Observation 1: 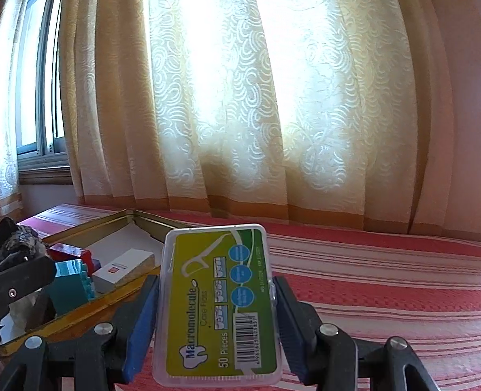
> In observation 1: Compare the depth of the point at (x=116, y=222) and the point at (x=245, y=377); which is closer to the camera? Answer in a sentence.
Of the point at (x=116, y=222) and the point at (x=245, y=377), the lower depth value goes to the point at (x=245, y=377).
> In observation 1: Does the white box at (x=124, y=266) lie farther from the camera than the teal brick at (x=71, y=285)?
Yes
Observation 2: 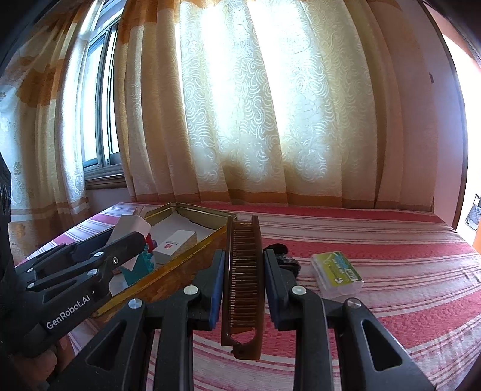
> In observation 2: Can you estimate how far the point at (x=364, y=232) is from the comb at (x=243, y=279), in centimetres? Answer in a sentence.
The real-world distance between the comb at (x=243, y=279) and the point at (x=364, y=232) is approximately 35.2 cm.
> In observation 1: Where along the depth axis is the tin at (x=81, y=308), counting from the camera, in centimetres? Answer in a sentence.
The depth of the tin at (x=81, y=308) is 15.7 cm.
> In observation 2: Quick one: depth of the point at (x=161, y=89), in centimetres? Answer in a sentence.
The z-distance from the camera to the point at (x=161, y=89) is 42.2 cm.
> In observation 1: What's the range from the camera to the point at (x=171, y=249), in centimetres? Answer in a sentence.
The depth of the point at (x=171, y=249) is 11.5 cm.
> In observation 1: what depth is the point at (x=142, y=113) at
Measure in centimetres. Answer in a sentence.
The point at (x=142, y=113) is at a depth of 47.0 cm.
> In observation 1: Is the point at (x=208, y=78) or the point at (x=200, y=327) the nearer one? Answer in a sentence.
From the camera's viewpoint, the closer of the point at (x=208, y=78) and the point at (x=200, y=327) is the point at (x=200, y=327).
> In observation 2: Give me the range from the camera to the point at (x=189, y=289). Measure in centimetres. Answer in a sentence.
The scene depth at the point at (x=189, y=289) is 7.5 cm.
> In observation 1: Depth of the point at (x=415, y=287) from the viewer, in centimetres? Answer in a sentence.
Measured from the camera, the point at (x=415, y=287) is 26.2 cm away.
